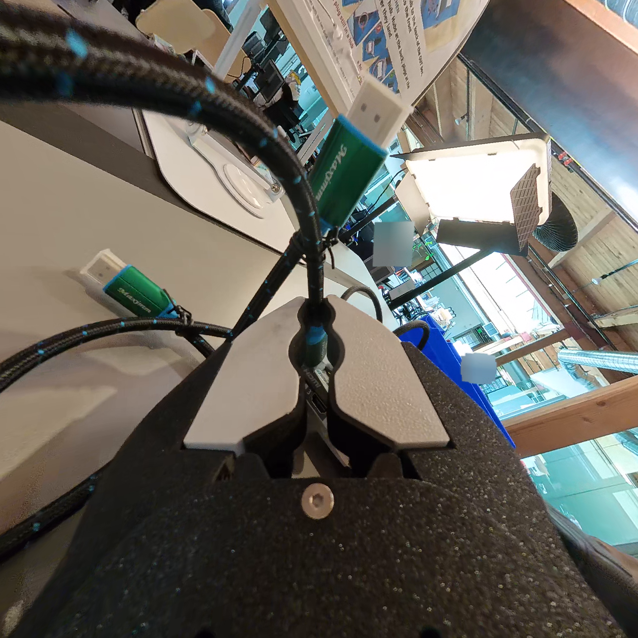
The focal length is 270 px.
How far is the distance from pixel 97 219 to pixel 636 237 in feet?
16.547

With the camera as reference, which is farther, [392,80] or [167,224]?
[392,80]

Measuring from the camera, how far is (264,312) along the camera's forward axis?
242 millimetres

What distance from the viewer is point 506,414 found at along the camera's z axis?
4.493 m

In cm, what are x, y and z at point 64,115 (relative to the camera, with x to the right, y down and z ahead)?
(-16.3, -13.0, 17.1)

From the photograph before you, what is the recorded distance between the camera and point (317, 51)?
0.861 feet

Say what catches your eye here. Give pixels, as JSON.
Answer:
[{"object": "braided cable", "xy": [316, 276]}]

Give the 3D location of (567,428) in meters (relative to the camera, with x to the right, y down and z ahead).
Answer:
(1.327, 0.584, 1.428)

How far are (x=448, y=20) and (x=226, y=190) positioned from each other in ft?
1.135

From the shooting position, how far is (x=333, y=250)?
59.8 cm

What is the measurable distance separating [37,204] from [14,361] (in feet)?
0.290

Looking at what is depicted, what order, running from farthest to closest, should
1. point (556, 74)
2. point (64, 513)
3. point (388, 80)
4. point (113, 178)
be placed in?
point (556, 74) > point (388, 80) > point (113, 178) > point (64, 513)

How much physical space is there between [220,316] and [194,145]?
0.690ft

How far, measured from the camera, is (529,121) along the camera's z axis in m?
2.772

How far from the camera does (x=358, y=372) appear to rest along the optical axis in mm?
82

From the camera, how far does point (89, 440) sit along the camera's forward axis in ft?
0.329

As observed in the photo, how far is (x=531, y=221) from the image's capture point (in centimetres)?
53.9

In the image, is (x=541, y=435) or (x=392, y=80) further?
(x=541, y=435)
